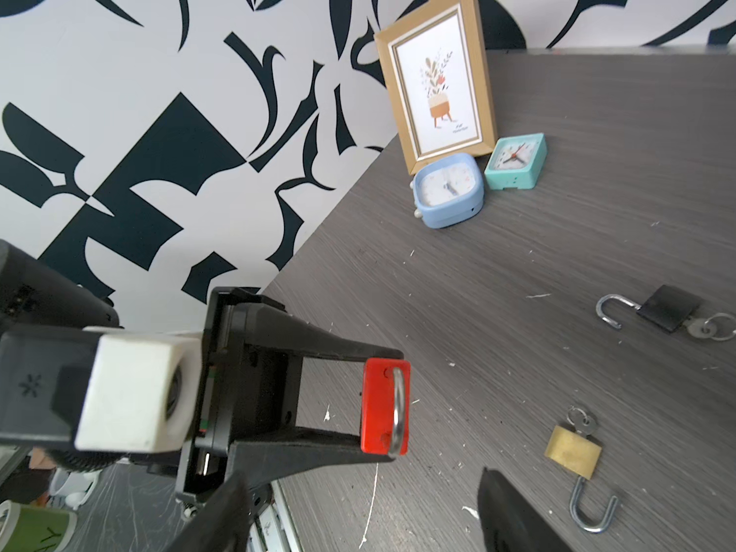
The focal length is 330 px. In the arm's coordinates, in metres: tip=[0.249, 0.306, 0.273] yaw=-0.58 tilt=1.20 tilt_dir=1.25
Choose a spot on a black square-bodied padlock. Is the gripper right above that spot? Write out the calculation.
Black square-bodied padlock: at (671, 304)
Where the gripper would land: (537, 538)
Error right in the image ~ 0.156 m
Error up in the image ~ 0.149 m
Image right, in the arm's axes = (cos(yaw), sin(yaw)) = (cos(-0.58), sin(-0.58)) = (0.836, -0.548)
Image up, in the arm's axes = (-sin(yaw), cos(yaw)) = (0.548, 0.836)
Move = error right * image right + error up * image up = 0.156 * (0.836, -0.548) + 0.149 * (0.548, 0.836) = (0.212, 0.039) m
Goal = tip + move = (0.249, 0.306) + (0.212, 0.039) = (0.461, 0.345) m
Distance to move = sqrt(0.212**2 + 0.039**2) = 0.216 m
Lined up (within 0.02 m)? 0.216 >= 0.02, so no
